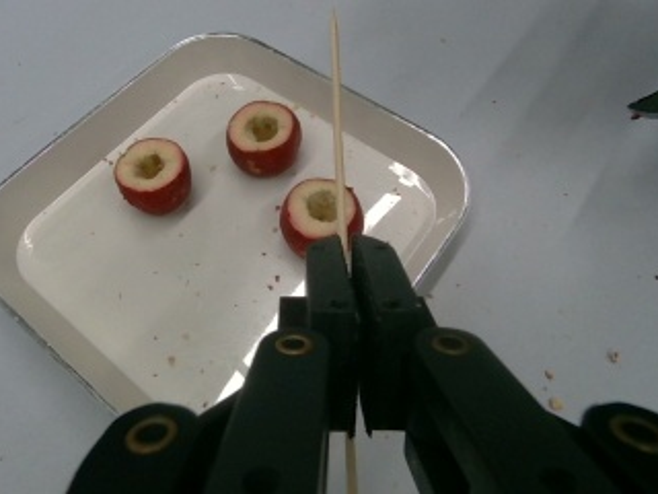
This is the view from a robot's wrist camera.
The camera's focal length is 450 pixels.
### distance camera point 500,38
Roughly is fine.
24 cm.

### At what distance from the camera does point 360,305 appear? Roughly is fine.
9 cm.

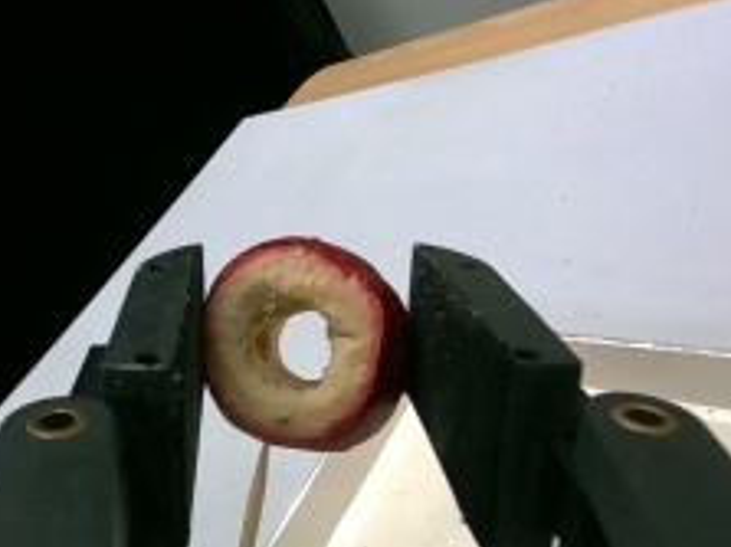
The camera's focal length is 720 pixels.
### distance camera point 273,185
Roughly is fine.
51 cm.

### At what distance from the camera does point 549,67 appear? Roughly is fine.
42 cm.

